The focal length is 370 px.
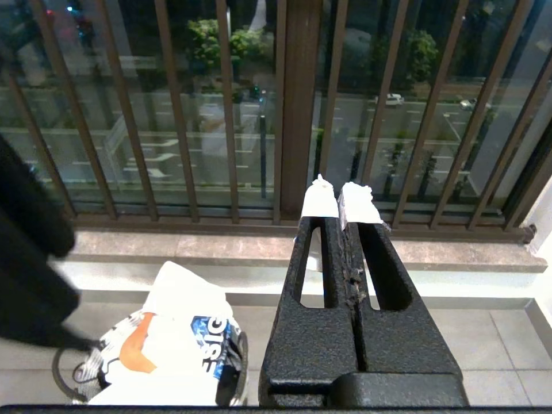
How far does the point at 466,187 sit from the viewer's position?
1.076m

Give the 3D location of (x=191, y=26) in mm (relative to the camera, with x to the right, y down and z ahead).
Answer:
(-178, -384, 810)

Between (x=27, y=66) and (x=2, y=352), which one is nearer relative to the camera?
(x=27, y=66)

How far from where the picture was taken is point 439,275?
1160mm

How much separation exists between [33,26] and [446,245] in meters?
1.192

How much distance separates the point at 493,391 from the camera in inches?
41.26

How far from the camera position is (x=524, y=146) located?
0.985 meters

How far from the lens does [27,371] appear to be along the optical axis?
3.800 ft

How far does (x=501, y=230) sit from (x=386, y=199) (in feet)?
1.221

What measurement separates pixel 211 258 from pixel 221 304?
0.771 ft

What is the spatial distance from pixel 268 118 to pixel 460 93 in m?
0.475

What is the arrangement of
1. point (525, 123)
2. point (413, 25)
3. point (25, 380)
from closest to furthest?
point (413, 25) → point (525, 123) → point (25, 380)

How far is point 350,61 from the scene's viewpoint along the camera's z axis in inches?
32.61

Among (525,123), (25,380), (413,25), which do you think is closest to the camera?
(413,25)

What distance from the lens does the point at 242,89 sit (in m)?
0.906

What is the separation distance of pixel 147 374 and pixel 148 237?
470mm

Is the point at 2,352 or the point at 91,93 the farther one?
the point at 2,352

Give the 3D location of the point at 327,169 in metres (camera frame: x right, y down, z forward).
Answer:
(0.148, -0.106, 1.043)

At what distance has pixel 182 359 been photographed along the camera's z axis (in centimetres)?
81.8

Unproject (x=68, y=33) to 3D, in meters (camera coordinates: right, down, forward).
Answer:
(-0.440, -0.372, 0.831)

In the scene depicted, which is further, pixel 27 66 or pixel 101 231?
pixel 101 231

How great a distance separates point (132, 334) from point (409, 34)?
2.979ft

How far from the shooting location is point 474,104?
88.3 cm
